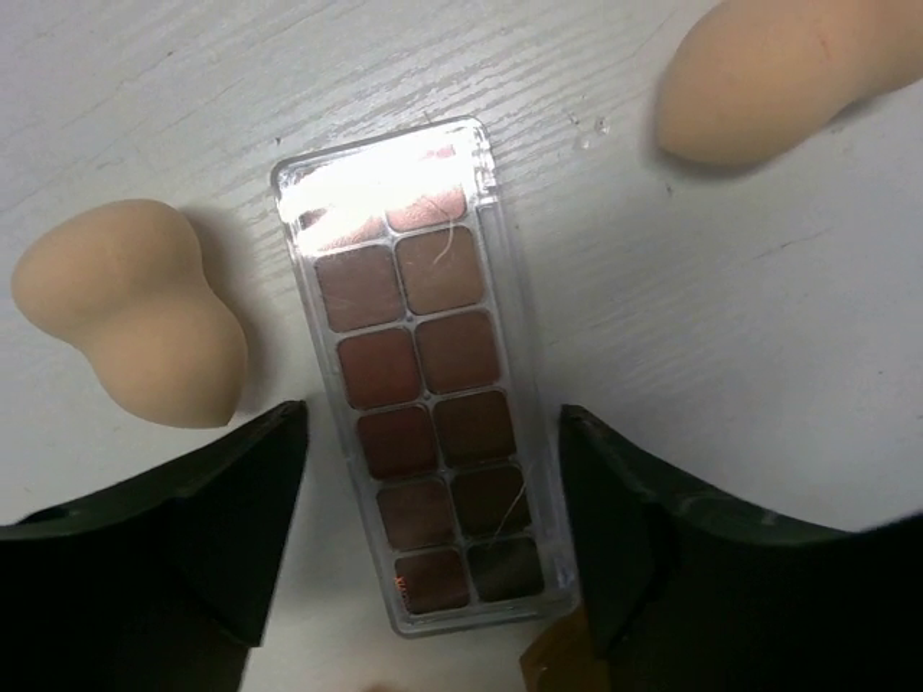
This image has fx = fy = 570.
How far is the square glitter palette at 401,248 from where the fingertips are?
I'd put it at 44 millimeters.
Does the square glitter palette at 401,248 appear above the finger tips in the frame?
Yes.
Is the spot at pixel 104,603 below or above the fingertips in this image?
In the image, the spot at pixel 104,603 is below the fingertips.
